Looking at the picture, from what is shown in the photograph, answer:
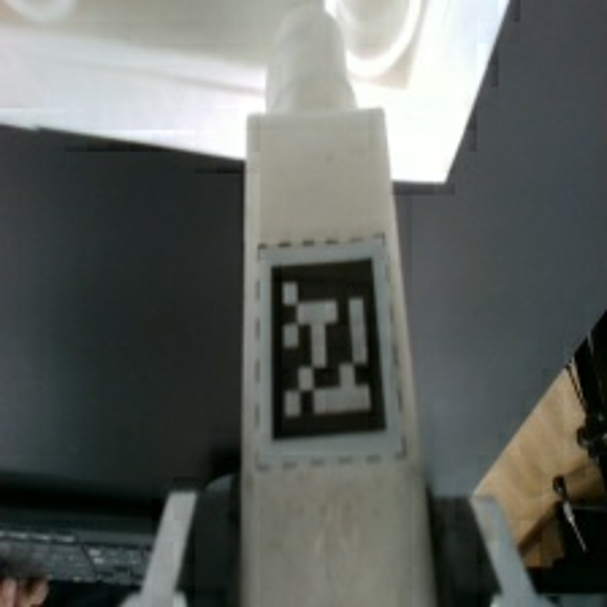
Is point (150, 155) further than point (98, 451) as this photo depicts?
No

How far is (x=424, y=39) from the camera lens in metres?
0.158

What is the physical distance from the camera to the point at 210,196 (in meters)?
0.230

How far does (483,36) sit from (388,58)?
0.034 metres

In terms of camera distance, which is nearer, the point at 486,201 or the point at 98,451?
the point at 486,201

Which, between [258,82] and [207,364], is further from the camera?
[207,364]

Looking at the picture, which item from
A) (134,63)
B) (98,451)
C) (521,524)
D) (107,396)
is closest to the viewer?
(134,63)

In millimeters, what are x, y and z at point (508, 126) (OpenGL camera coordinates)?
(98, 47, -210)

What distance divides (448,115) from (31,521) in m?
0.446

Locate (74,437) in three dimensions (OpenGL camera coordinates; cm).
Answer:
(-19.8, -6.6, -36.5)

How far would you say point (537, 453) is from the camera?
1748mm

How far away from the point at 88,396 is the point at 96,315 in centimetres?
7.0

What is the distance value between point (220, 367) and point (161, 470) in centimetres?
12.9

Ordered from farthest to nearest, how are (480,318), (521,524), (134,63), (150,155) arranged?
(521,524) → (480,318) → (150,155) → (134,63)

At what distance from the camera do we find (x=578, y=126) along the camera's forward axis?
0.690 ft

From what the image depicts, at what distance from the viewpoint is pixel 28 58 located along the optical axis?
157 millimetres

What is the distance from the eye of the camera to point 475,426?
36.3 centimetres

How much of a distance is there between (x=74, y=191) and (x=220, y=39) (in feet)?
0.366

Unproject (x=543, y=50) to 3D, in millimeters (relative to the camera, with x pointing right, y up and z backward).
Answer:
(104, 62, -190)

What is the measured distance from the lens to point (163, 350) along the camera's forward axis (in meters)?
0.301

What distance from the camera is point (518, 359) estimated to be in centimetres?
31.1

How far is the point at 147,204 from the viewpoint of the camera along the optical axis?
23.2 cm

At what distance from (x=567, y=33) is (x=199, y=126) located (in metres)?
0.159
